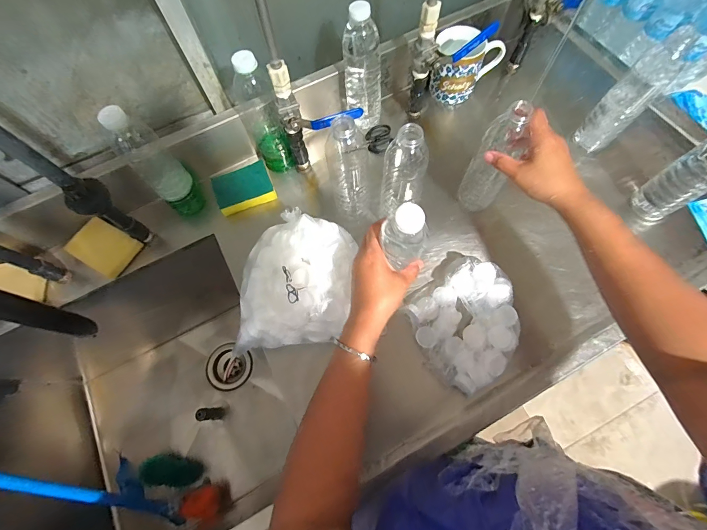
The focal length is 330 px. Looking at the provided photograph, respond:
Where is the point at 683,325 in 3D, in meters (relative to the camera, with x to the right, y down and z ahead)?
(0.317, 0.058, 0.319)

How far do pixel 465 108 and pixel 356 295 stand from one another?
1.690ft

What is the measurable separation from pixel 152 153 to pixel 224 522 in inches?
31.20

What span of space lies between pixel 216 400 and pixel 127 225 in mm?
505

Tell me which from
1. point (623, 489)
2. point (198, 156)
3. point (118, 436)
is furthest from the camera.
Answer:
point (118, 436)

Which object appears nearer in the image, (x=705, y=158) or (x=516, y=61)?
(x=705, y=158)

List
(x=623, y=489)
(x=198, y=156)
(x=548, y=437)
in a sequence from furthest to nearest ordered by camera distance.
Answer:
(x=198, y=156) → (x=548, y=437) → (x=623, y=489)

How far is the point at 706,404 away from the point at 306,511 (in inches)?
14.47

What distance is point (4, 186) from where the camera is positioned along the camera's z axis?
571 mm

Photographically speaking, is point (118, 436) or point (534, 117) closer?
point (534, 117)

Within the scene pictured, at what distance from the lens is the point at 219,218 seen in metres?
0.606

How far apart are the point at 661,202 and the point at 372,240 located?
50.5 centimetres

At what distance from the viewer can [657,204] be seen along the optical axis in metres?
0.550

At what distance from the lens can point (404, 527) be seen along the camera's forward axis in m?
0.265

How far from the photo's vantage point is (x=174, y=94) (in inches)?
24.17

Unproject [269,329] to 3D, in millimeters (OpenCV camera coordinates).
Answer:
(-117, 90, 459)

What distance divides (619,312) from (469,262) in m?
0.193

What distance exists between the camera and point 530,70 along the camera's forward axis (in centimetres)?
80.7

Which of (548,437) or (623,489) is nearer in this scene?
(623,489)

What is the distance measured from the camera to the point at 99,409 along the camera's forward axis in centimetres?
82.5

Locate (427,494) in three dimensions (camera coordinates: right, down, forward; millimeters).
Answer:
(68, 212, 306)

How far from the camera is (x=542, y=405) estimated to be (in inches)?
49.17

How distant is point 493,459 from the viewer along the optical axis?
0.368 metres
